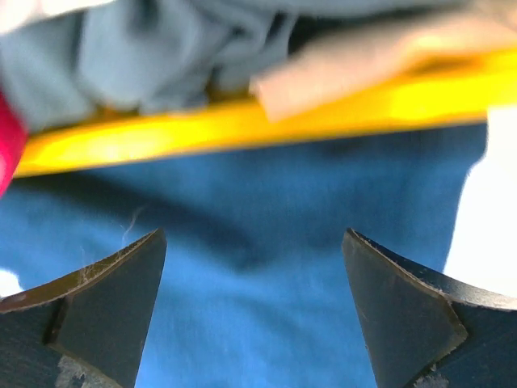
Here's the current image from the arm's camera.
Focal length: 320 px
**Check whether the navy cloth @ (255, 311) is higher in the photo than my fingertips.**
No.

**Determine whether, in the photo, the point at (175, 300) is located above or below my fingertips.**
The point at (175, 300) appears below the fingertips in the photo.

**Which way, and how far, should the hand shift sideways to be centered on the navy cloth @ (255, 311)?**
0.1 centimetres right to line up with the navy cloth @ (255, 311).

